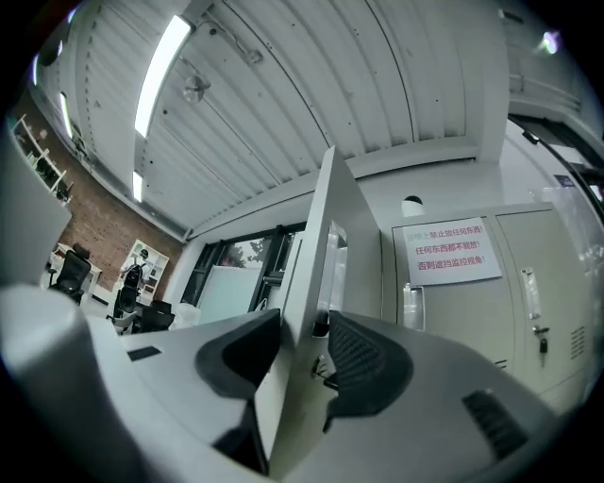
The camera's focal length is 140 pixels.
Q1. Tell me the distance from the camera to the spot at (193, 236).
[A] 1.93 metres
[B] 5.56 metres
[C] 3.28 metres
[D] 1.14 metres
A1. [C]

Q2. which one closer to camera, the spot at (280, 181) or the spot at (349, 145)?
[A] the spot at (349, 145)
[B] the spot at (280, 181)
A2. [A]

Q3. is the spot at (381, 190) more distant from the lens than the spot at (312, 180)
[A] Yes
[B] No
A3. [B]

